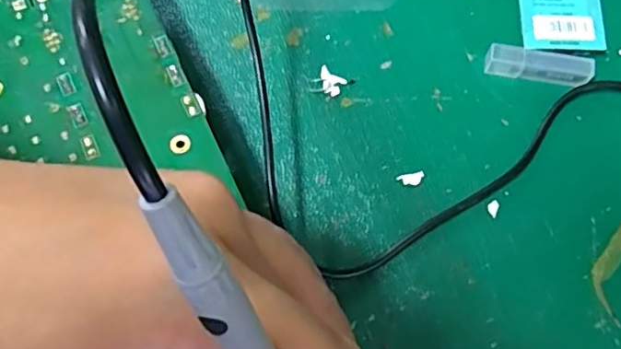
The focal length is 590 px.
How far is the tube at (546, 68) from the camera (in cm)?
27.0
